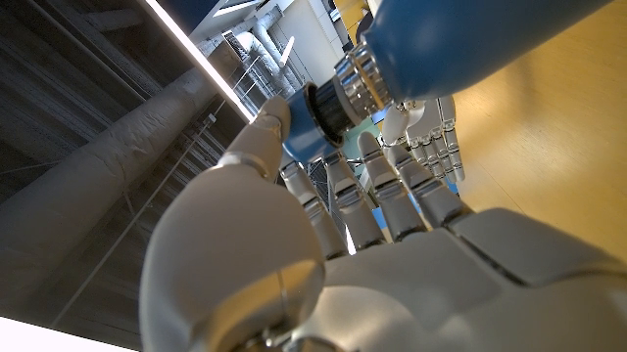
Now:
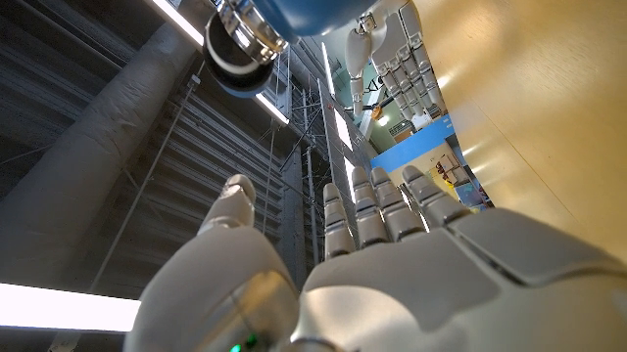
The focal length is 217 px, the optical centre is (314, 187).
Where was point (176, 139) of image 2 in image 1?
[182, 170]
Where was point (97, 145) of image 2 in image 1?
[105, 167]
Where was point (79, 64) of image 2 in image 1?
[107, 92]
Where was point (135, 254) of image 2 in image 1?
[113, 286]
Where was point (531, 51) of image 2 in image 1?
[559, 134]
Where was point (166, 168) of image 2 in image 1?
[165, 197]
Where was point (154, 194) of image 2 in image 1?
[147, 221]
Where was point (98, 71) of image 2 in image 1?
[123, 101]
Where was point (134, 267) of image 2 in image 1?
[108, 300]
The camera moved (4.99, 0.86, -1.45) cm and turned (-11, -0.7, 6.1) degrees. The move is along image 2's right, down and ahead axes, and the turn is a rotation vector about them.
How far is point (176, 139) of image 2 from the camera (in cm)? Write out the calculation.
In image 1: (182, 170)
Lens distortion: small
With the camera's turn undone = (182, 170) rotated by (11, 0.7, -6.1) degrees = (179, 142)
Disparity in x = 179 - 176 = 3 px, too small to triangulate
Depth ≈ 321.6 cm
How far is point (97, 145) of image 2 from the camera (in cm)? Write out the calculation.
In image 1: (105, 167)
Lens distortion: small
With the camera's turn undone = (105, 167) rotated by (11, 0.7, -6.1) degrees = (101, 147)
Disparity in x = 101 - 97 = 4 px, too small to triangulate
Depth ≈ 154.0 cm
